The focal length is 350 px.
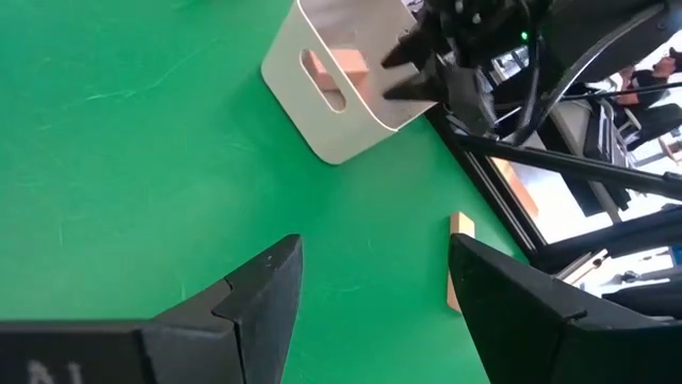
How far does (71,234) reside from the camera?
0.188 metres

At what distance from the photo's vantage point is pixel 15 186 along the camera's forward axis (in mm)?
181

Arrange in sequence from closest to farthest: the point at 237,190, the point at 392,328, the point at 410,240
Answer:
1. the point at 237,190
2. the point at 392,328
3. the point at 410,240

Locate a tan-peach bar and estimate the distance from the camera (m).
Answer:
[461, 224], 0.422 m

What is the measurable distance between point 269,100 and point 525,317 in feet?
0.968

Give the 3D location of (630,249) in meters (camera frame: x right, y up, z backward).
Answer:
(0.364, -0.069, -0.433)

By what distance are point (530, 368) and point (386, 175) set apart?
32.4cm

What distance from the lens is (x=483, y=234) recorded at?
1.526 ft

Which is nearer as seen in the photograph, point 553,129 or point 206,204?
point 206,204

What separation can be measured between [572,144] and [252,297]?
33.86 inches

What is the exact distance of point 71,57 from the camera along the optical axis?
225mm

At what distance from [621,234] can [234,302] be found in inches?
20.84

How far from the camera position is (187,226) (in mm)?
229

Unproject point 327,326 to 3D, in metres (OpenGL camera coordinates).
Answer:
(-0.012, -0.101, -0.265)

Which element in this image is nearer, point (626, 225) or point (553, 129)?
point (626, 225)

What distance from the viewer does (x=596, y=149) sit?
2.387 ft

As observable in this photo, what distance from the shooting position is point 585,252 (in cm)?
46.2

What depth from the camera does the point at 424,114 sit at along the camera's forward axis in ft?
1.624
